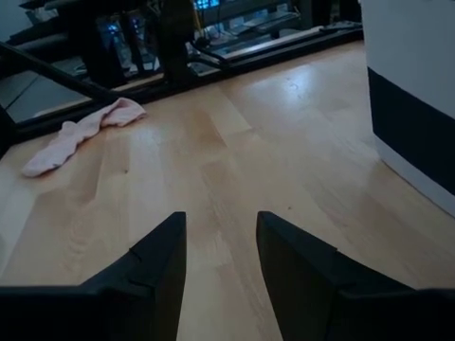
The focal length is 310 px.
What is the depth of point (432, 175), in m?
0.234
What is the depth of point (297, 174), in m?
0.313
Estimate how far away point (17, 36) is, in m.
0.937
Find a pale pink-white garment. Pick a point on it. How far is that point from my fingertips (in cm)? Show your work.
Where the fingertips would meet: at (220, 223), depth ≈ 10.9 cm
Pale pink-white garment: at (125, 112), depth ≈ 54.7 cm
Ahead = object depth - fingertip depth = 54.7 - 10.9 = 43.8 cm
Right of the fingertips ≈ -12.7 cm
Down from the fingertips ≈ -12.3 cm
Distance = sqrt(ahead^2 + right^2 + down^2) = sqrt(43.8^2 + (-12.7)^2 + (-12.3)^2) = 47.2 cm
